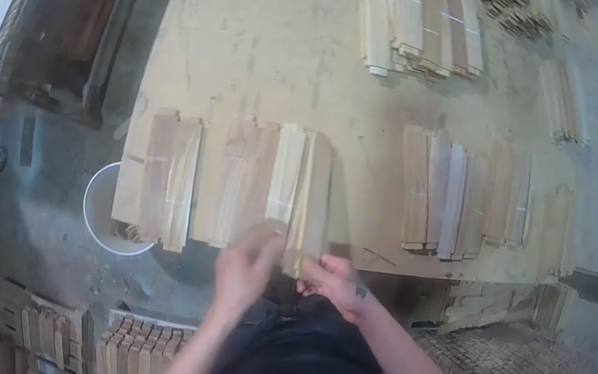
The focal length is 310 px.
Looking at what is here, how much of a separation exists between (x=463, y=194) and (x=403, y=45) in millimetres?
331

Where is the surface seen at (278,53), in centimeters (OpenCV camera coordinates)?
(-3.4, -24.6, 53.8)

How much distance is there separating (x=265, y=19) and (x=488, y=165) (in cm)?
57.4

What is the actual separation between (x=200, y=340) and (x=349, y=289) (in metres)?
0.221

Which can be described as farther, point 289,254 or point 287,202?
point 287,202

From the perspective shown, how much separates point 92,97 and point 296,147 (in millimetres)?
1082

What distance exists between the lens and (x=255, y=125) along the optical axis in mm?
530

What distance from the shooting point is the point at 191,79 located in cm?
51.0

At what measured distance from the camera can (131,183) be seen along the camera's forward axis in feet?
1.608

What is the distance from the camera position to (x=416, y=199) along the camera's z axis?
1.878ft

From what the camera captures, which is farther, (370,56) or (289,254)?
(370,56)

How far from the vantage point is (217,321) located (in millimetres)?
382

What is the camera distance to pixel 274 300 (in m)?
0.661

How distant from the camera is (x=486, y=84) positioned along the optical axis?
61.3 cm

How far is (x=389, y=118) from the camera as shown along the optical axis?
58.3 centimetres

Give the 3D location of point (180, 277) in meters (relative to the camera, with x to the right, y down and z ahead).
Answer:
(-0.509, 0.400, 1.253)

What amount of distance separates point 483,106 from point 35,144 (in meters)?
1.780

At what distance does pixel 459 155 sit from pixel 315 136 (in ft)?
1.091

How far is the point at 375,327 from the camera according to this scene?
415mm

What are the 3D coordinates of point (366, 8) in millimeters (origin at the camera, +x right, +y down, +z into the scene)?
(148, -363, 555)
